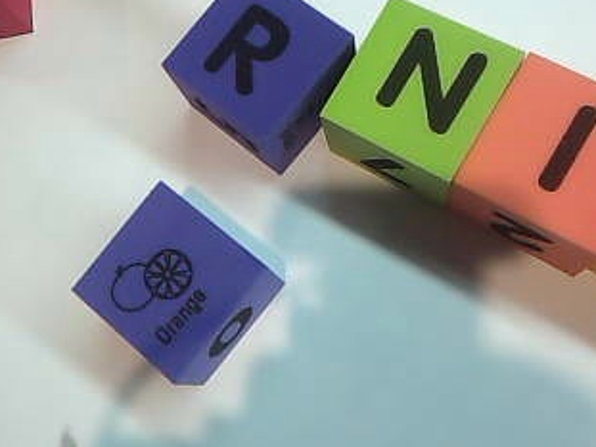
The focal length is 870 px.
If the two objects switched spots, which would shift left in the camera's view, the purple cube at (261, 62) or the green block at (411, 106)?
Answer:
The green block
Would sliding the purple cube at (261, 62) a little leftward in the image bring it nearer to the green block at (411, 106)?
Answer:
No
